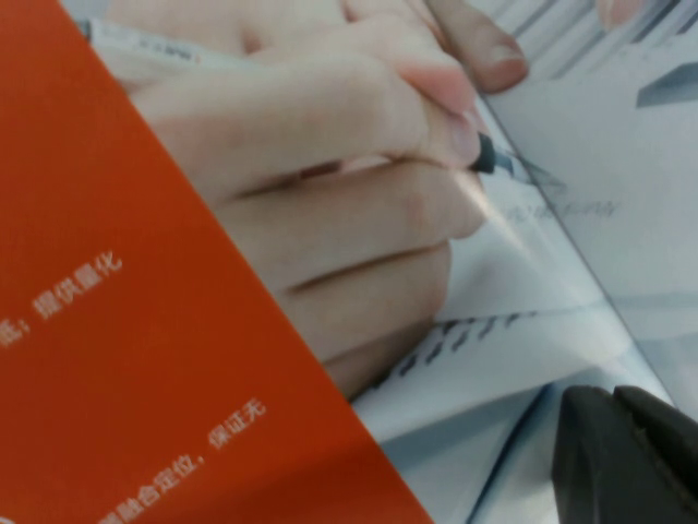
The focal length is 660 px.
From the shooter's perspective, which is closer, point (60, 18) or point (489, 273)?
point (60, 18)

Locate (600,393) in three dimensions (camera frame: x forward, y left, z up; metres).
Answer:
(0.107, -0.041, -0.020)

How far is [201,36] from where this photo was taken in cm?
9.5

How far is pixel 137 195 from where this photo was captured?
0.082 m

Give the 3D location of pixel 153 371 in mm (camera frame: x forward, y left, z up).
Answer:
(84, 25, -13)

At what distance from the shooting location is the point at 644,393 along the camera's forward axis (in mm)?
106

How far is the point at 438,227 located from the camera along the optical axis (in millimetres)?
104

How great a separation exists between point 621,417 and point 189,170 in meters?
0.070

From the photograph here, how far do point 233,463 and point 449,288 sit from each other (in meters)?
0.044

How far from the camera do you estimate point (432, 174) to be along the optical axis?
0.103m

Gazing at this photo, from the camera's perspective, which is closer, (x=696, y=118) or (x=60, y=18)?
(x=60, y=18)

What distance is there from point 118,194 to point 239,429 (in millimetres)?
35

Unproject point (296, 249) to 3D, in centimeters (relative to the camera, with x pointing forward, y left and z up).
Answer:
(9.5, 0.7, 0.3)

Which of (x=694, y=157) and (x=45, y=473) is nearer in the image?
(x=45, y=473)

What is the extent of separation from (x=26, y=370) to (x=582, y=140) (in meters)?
0.090

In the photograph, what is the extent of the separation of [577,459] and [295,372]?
1.76 inches

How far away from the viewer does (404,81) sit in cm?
9.8

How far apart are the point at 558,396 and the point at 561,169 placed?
39mm

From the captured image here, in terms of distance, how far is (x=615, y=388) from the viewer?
0.366 ft

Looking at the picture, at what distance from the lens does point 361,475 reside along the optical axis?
9.7 cm

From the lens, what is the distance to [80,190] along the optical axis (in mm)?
79
